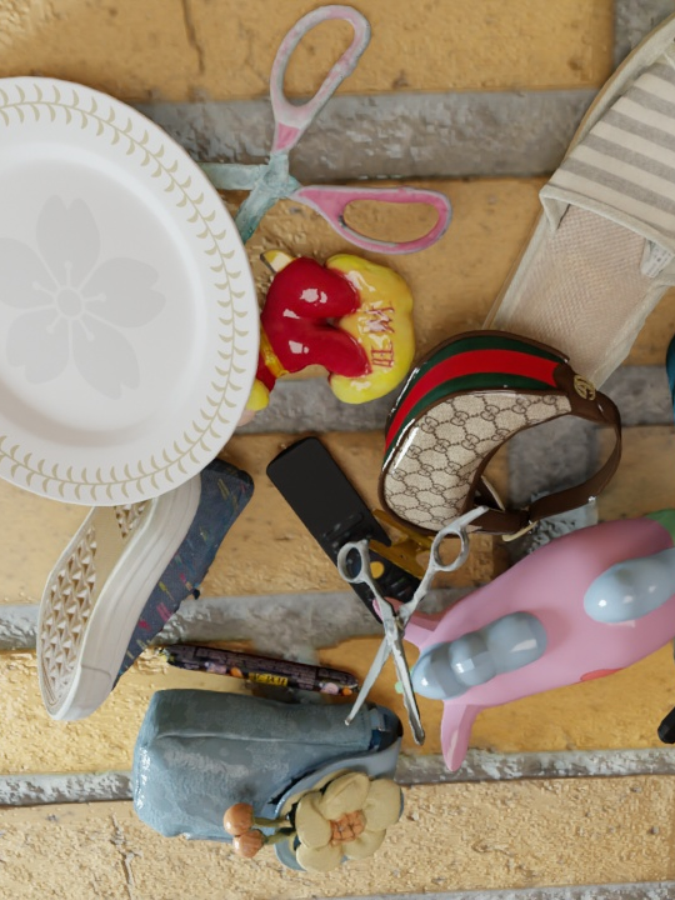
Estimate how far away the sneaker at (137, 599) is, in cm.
75.9
